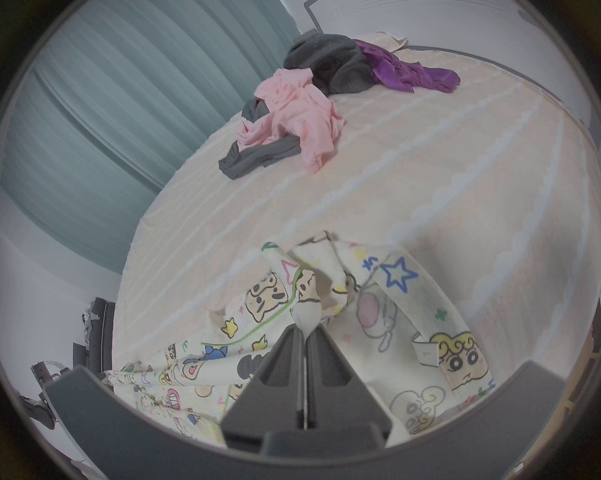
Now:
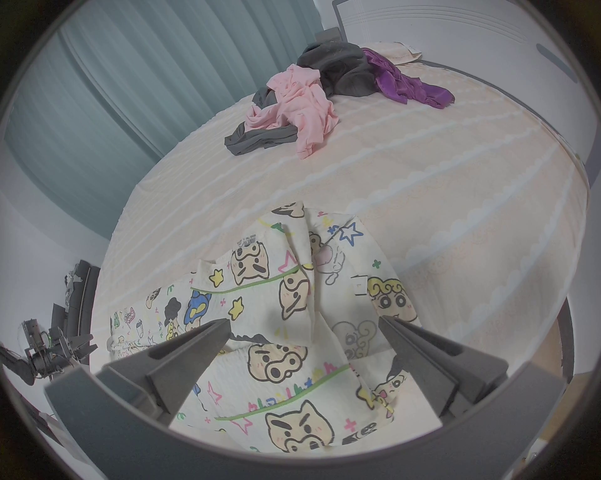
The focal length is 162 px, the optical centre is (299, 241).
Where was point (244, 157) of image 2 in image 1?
[243, 181]
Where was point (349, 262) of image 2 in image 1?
[403, 315]
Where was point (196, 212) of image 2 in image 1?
[198, 253]
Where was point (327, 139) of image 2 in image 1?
[337, 146]
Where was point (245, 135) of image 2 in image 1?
[240, 155]
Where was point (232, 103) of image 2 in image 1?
[223, 123]
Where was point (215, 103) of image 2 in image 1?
[207, 126]
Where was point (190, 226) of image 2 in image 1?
[194, 270]
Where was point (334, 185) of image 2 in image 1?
[363, 206]
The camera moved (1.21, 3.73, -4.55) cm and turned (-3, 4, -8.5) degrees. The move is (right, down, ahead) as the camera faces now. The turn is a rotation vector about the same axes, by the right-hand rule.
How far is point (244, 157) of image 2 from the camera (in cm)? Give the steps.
In image 1: (243, 181)
Lens distortion: too large to triangulate
Depth ≈ 32.1 cm
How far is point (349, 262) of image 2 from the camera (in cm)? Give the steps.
In image 1: (403, 315)
Lens distortion: too large to triangulate
Depth ≈ 15.0 cm
